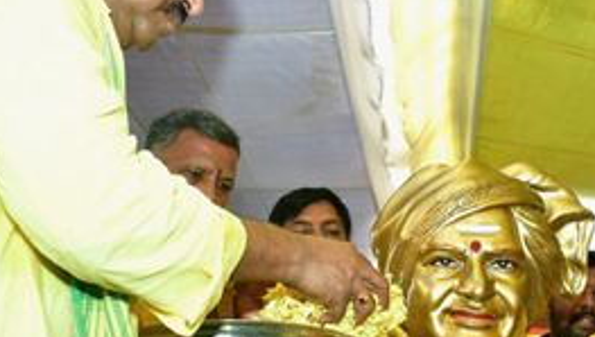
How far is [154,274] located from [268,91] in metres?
4.77

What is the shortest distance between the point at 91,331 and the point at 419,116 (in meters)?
3.94

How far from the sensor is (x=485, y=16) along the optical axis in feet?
15.3

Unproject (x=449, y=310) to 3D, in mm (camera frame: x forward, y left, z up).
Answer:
(2949, -469, -444)

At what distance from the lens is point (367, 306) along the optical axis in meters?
2.14

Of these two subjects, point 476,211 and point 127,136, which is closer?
point 127,136

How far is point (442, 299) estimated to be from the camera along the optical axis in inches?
116

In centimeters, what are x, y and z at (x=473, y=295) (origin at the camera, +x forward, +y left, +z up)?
(291, -54, -39)

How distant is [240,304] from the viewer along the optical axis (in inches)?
146

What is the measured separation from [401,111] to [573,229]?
2618 millimetres

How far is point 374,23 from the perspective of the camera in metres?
4.94

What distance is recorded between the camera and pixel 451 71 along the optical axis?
5164mm

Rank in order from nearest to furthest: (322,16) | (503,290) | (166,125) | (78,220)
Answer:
(78,220), (503,290), (166,125), (322,16)

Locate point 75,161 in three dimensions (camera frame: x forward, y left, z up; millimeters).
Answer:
(1599, 345, 9)

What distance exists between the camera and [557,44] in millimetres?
4912

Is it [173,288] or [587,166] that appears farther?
[587,166]

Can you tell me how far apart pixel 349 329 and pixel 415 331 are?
0.26 meters

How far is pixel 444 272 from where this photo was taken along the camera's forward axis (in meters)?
2.97

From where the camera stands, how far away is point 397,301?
3179mm

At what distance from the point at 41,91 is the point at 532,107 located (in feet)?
14.3

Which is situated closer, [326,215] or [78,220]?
[78,220]

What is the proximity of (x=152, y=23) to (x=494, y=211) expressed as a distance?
4.50ft

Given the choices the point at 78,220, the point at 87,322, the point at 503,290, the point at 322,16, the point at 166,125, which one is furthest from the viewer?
the point at 322,16
